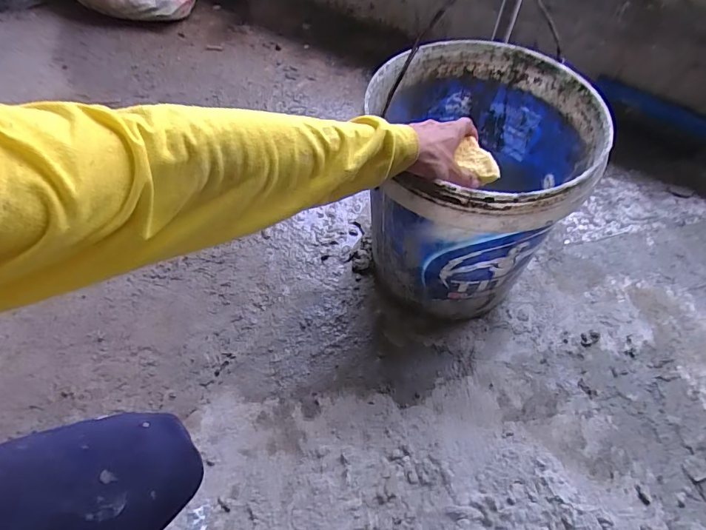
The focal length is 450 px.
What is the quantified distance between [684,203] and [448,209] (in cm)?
72.5

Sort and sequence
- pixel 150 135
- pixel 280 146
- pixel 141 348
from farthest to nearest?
pixel 141 348 → pixel 280 146 → pixel 150 135

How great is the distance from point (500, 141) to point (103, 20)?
39.54 inches

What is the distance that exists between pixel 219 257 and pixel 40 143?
0.57 metres

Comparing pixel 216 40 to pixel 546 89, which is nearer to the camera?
pixel 546 89

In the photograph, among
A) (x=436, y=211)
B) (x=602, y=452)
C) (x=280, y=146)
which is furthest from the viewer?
(x=602, y=452)

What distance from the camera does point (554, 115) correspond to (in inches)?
25.44

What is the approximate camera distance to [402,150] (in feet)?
1.45

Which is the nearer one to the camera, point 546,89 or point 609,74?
point 546,89

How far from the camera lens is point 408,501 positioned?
20.97 inches

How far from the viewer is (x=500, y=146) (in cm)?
75.5

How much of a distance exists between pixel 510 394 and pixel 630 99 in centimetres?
78.1

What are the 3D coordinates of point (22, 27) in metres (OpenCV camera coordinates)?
(-0.785, -0.564, 1.072)

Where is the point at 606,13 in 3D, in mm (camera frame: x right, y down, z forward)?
(543, -538, 967)

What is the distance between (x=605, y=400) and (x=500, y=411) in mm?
163

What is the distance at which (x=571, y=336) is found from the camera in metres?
0.73

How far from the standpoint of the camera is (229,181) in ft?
1.06

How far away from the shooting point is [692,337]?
74.1cm

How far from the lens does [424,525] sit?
0.51 meters

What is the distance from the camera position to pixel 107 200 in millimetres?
255

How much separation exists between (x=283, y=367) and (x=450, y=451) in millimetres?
267

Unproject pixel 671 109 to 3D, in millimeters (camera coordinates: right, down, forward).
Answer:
(714, -349, 1011)

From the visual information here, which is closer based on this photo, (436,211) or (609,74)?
(436,211)
